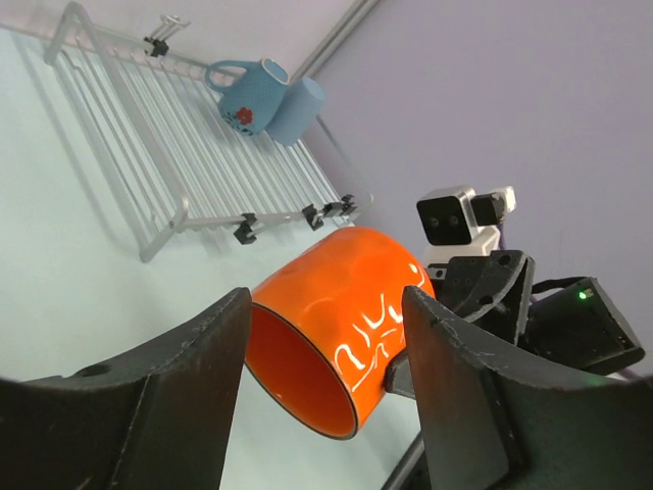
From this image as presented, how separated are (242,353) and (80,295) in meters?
0.303

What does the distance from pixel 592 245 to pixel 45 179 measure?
76.9 centimetres

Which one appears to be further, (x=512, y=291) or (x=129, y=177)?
(x=129, y=177)

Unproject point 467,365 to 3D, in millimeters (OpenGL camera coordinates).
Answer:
(28, -24, -80)

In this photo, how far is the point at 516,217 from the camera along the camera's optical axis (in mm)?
708

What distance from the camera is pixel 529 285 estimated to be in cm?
24.5

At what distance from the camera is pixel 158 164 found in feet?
1.322

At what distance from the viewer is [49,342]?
327 mm

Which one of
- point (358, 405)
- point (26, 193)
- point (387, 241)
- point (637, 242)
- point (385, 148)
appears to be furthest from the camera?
point (385, 148)

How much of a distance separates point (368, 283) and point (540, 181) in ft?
1.987

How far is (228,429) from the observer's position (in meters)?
0.118

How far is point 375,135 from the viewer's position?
0.827 meters

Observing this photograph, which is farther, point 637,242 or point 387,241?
point 637,242

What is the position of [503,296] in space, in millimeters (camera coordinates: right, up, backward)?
(102, -28, -233)

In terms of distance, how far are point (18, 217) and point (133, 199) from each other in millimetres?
121

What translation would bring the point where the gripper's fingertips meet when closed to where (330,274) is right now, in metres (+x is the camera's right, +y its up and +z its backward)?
(0.002, 0.005, -0.049)

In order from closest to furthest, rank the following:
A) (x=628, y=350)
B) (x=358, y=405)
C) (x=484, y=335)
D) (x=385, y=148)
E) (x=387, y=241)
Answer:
(x=484, y=335) < (x=358, y=405) < (x=387, y=241) < (x=628, y=350) < (x=385, y=148)

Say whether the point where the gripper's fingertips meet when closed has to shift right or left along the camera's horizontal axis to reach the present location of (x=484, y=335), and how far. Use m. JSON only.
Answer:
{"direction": "right", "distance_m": 0.039}

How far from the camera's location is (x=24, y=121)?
1.382ft

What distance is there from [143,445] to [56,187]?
43.3 centimetres

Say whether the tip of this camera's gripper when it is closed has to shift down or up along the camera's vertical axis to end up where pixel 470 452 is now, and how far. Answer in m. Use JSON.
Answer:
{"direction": "down", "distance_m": 0.024}

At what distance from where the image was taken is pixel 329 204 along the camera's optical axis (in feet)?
2.101

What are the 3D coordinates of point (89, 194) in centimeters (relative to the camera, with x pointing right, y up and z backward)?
(-26.1, 5.8, -42.9)

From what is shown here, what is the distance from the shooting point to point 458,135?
740mm

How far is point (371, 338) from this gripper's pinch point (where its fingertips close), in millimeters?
49

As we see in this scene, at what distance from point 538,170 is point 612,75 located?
6.73 inches

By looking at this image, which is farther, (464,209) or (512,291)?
(464,209)
